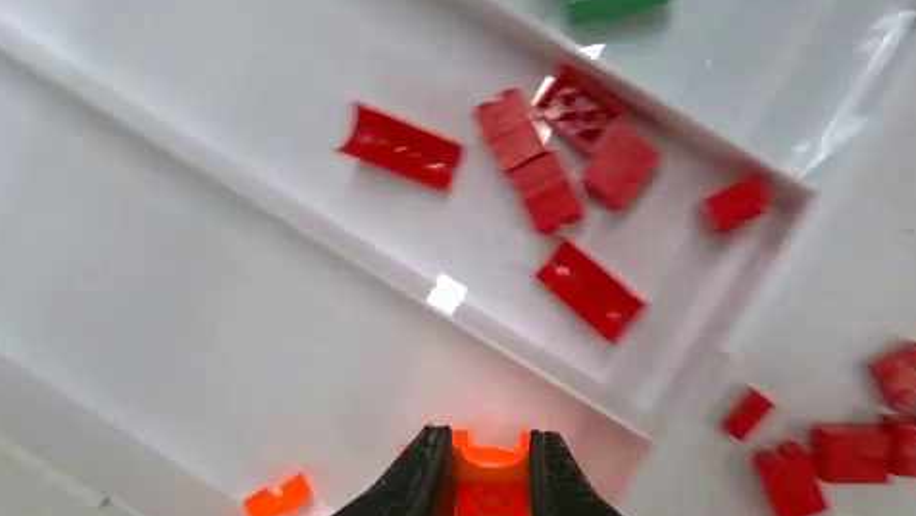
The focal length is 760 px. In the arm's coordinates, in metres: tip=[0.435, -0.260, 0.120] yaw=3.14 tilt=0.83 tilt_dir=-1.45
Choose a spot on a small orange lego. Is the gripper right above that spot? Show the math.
Small orange lego: pixel (491, 491)
Where the gripper would land: (489, 445)
Error right in the image ≈ 0.002 m
Error up in the image ≈ -0.007 m
Image right, in the arm's axes = (cos(yaw), sin(yaw)) = (cos(3.14), sin(3.14)) = (-1.000, 0.002)
Image up, in the arm's axes = (-sin(yaw), cos(yaw)) = (-0.002, -1.000)
Move = error right * image right + error up * image up = 0.002 * (-1.000, 0.002) + (-0.007) * (-0.002, -1.000) = (-0.002, 0.007) m
Goal = tip + move = (0.435, -0.260) + (-0.002, 0.007) = (0.433, -0.253) m
Distance to move = sqrt((-0.002)^2 + 0.007^2) = 0.007 m
Lined up (within 0.02 m)? 0.007 < 0.02, so yes
